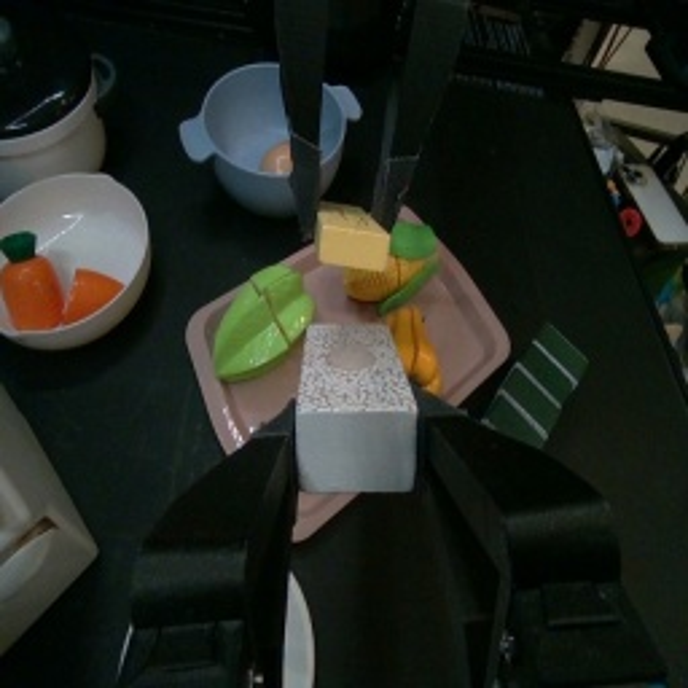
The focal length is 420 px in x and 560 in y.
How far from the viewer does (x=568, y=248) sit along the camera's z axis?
1.321 feet

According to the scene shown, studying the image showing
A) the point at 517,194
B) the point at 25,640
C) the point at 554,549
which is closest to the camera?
the point at 554,549

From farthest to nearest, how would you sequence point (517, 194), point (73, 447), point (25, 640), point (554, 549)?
point (517, 194)
point (73, 447)
point (25, 640)
point (554, 549)

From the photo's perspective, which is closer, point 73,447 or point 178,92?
point 73,447

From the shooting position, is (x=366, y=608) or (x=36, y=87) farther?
(x=36, y=87)

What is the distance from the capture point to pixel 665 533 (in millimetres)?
291

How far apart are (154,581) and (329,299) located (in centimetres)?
27.5

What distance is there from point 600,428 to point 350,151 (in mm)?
291

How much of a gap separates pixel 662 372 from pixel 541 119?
261mm

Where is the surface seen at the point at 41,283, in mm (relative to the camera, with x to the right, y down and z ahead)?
(-207, -33, 284)

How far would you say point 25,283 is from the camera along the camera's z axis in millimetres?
279

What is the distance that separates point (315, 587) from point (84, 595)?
5.05 inches

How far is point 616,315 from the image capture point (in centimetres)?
37.3

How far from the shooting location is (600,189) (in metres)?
0.45

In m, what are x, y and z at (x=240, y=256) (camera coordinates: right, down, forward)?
(-0.086, -0.057, 0.348)

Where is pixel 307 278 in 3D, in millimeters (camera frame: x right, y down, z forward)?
(-30, -43, 343)

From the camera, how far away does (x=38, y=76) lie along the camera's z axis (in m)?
0.32

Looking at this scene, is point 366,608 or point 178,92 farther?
point 178,92

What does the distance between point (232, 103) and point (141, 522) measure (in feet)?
0.90

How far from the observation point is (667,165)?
0.77m

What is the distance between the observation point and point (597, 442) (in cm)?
31.6

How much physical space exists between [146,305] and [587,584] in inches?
12.46

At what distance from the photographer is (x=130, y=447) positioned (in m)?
0.27
